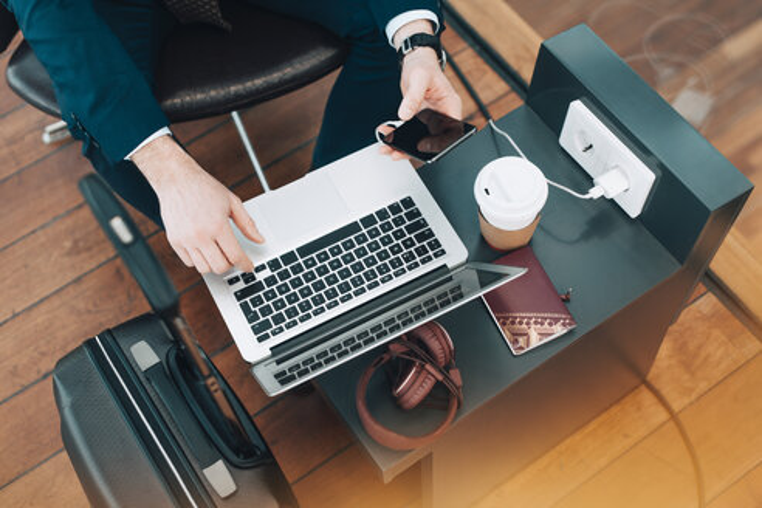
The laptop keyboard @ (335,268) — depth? I'd say 135 centimetres.
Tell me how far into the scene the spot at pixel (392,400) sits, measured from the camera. The depth is 128 centimetres.
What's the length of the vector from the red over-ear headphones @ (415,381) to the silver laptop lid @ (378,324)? Looks like 10 centimetres.
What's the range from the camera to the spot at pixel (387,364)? 128 centimetres or so.
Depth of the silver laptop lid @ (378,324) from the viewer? The depth is 129 centimetres.
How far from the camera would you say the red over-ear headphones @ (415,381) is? It's 123 centimetres away.
